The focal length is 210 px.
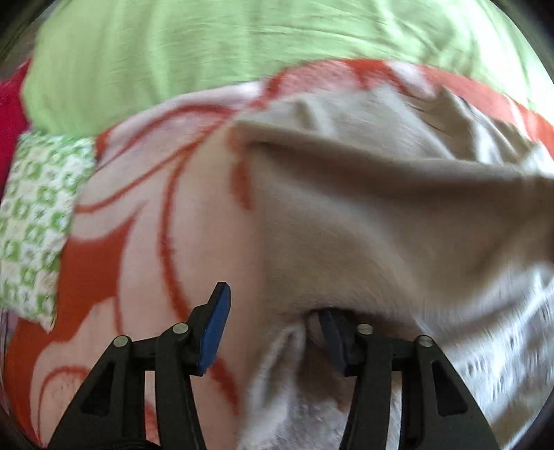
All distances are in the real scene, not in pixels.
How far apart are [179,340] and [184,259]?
130mm

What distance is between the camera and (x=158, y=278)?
0.619ft

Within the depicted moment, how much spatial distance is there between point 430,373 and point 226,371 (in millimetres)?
138

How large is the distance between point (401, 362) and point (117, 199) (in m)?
0.362

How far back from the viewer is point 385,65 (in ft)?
0.593

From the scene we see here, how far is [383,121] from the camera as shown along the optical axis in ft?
0.569

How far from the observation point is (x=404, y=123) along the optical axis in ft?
0.542

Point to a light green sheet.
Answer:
[208,45]

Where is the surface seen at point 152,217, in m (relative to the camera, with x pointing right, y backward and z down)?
(-0.145, -0.225, -0.015)

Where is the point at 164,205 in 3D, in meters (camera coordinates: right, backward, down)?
(-0.128, -0.226, -0.029)

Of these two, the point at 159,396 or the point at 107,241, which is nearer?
the point at 159,396

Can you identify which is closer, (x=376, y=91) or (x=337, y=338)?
(x=337, y=338)

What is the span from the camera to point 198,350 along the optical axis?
0.067 metres

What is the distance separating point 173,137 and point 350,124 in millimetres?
254

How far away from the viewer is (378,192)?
0.459 feet

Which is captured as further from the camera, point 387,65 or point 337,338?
point 387,65

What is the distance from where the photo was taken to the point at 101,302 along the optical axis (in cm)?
19.1

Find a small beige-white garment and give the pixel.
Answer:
[381, 215]

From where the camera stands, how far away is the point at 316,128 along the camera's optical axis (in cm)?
18.1
